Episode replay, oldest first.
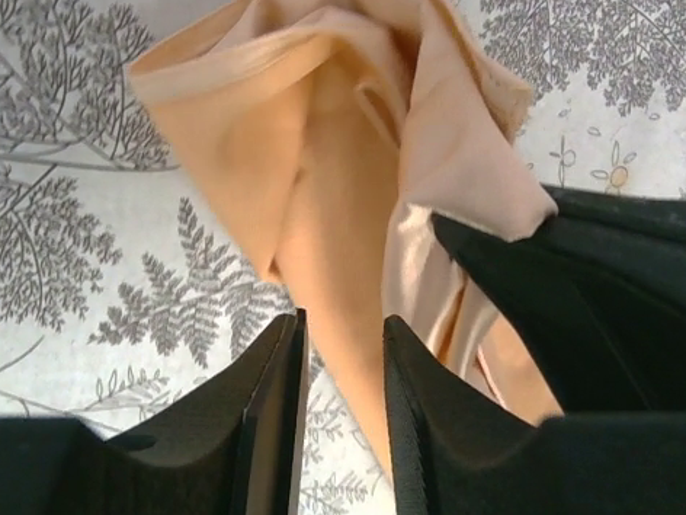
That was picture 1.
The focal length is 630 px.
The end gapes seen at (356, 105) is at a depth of 16 cm.
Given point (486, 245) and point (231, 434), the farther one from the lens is point (486, 245).
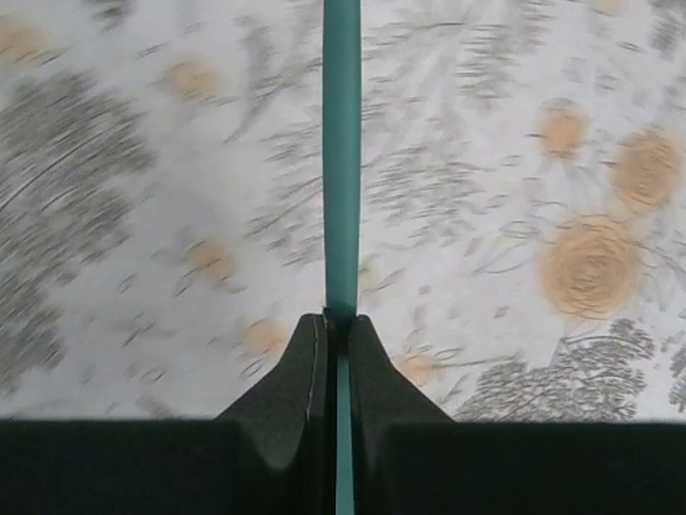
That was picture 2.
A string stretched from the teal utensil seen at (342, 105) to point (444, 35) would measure 10 cm.
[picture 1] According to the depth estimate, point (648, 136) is 26 cm from the camera.
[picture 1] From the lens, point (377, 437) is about 25 cm away.
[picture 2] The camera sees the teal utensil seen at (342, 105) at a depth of 13 cm.
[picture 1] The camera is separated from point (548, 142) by 24 cm.
